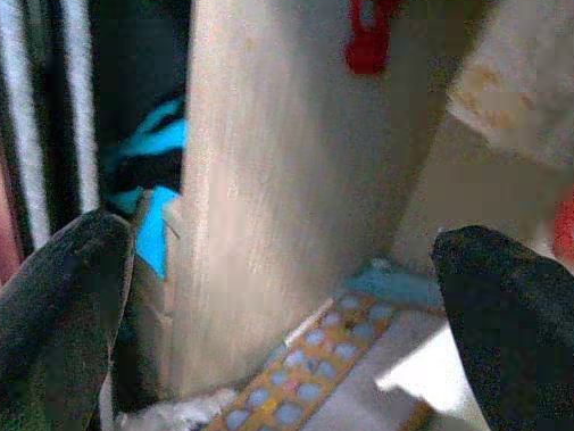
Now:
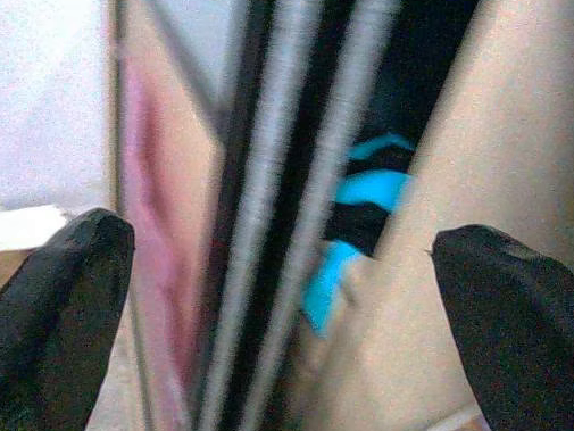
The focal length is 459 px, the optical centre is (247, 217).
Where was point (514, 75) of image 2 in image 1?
[236, 11]
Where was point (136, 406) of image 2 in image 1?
hidden
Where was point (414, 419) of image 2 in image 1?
[266, 332]
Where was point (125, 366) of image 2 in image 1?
hidden
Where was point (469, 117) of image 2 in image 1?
[213, 51]
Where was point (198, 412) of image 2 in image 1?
hidden
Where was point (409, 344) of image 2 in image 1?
[235, 262]
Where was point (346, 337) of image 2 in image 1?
[181, 270]
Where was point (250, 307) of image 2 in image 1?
hidden
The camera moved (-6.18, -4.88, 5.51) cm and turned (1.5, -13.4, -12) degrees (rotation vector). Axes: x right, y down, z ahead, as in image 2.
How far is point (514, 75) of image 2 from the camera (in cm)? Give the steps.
In image 1: (236, 11)
Lens distortion: small
Without the rotation = (236, 11) rotated by (-1.5, 13.4, 12) degrees = (387, 32)
Shift in x = 387 − 514 = -127 px
Pixels from centre = 387 − 247 = 140 px
Depth = (focal length × move right − pixels from centre × move ahead) / shift = (459 × (-6.18) − 140 × 5.51) / (-127) = (-2836.62 − 771.4) / (-127) = -3608.02 / (-127) = 28.4 cm
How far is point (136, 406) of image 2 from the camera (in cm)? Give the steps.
In image 1: hidden, so can't triangulate
Estimated depth ≈ 79.0 cm
